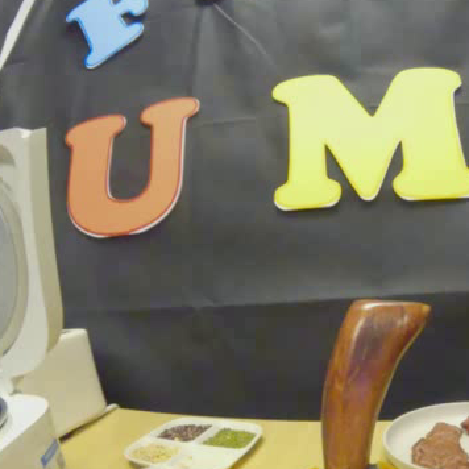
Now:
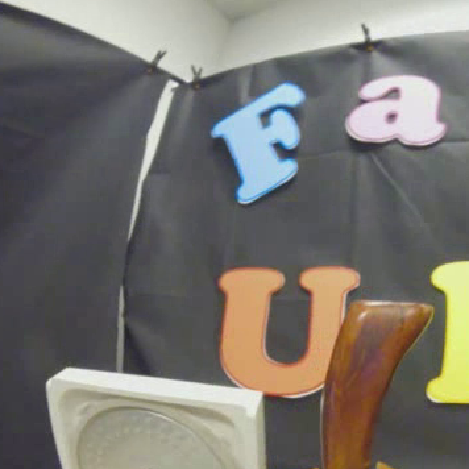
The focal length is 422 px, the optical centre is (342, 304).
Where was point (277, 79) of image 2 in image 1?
out of view
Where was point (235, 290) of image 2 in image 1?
[80, 141]
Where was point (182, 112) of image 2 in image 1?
[41, 11]
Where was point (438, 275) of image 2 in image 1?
[278, 91]
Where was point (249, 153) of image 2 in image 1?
[99, 27]
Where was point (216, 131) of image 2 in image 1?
[70, 16]
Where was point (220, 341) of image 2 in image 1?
[67, 193]
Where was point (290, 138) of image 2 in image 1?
[138, 7]
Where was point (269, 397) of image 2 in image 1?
[113, 236]
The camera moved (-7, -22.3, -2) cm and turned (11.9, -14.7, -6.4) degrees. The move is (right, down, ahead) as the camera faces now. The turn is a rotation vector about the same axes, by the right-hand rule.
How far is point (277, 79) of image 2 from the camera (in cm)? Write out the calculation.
Match in image 1: out of view, so can't triangulate
Depth ≈ 94.4 cm
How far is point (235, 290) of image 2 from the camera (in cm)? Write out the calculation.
Match in image 1: (80, 141)
Lens distortion: too large to triangulate
Depth ≈ 86.4 cm
